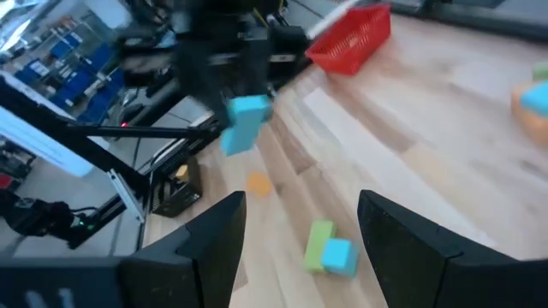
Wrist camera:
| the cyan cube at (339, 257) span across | 38 mm |
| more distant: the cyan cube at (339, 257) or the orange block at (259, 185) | the orange block |
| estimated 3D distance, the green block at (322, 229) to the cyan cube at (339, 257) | 53 mm |
